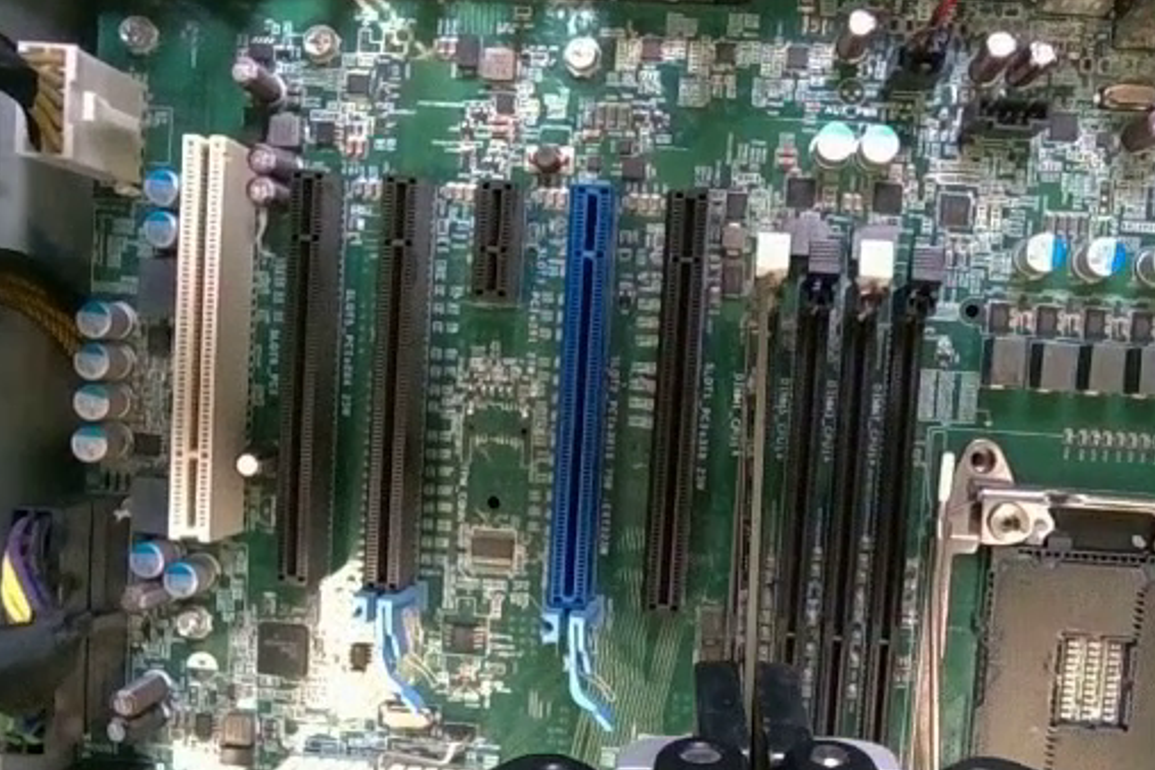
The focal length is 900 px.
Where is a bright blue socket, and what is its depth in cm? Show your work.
Position in the image: (577, 404)
Opposite edges: (578, 702), (582, 183)
Size in the image = √((582 − 578)² + (702 − 183)²) = 519 px
Actual size ≈ 10.7 cm
Depth = focal length × actual size / size in the image = 900 × 10.7 / 519 = 18.6 cm
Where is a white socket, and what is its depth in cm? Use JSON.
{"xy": [217, 336], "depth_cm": 18.5}
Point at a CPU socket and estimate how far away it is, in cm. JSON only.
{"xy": [1108, 632], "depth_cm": 19.5}
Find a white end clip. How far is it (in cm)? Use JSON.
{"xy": [771, 256], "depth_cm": 17.9}
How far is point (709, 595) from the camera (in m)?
0.199
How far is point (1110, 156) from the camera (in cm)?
19.1
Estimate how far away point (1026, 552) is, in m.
0.194
